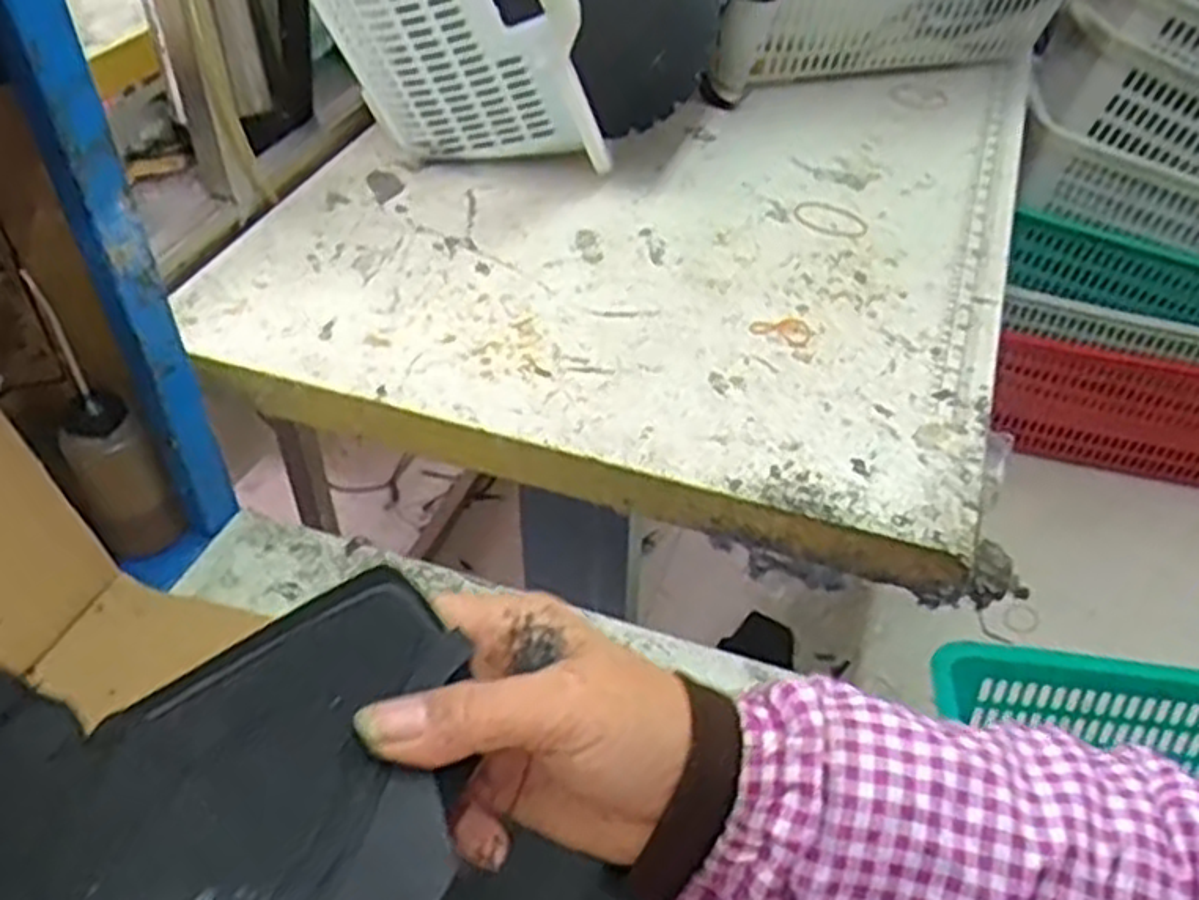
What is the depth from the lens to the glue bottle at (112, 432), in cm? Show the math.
Opposite edges: (25, 268), (154, 555)
Actual span across the view ≈ 17.7 cm
Apparent span = √((154 - 25)² + (555 - 268)²) = 315 px
Focal length ≈ 1010 px
Depth = focal length · actual span / apparent span = 1010 · 17.7 / 315 = 56.8 cm
